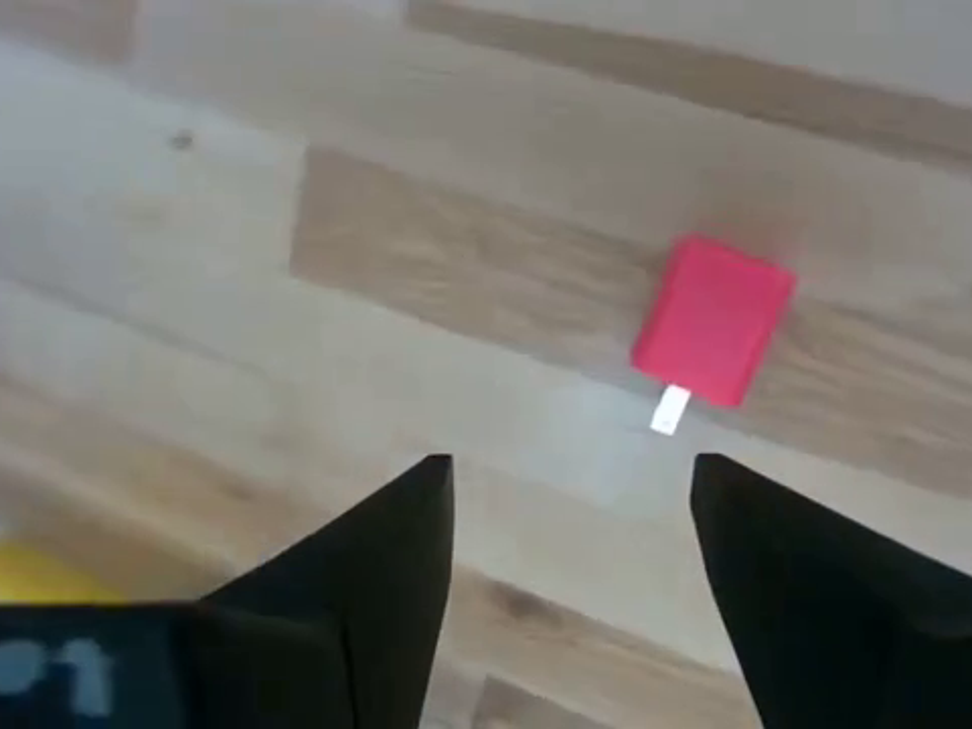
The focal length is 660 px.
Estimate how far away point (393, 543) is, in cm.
7.3
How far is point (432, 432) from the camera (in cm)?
24.1
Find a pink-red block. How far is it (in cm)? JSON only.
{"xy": [713, 320], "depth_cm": 17.8}
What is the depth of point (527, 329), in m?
0.22
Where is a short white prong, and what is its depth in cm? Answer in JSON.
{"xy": [671, 410], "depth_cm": 21.6}
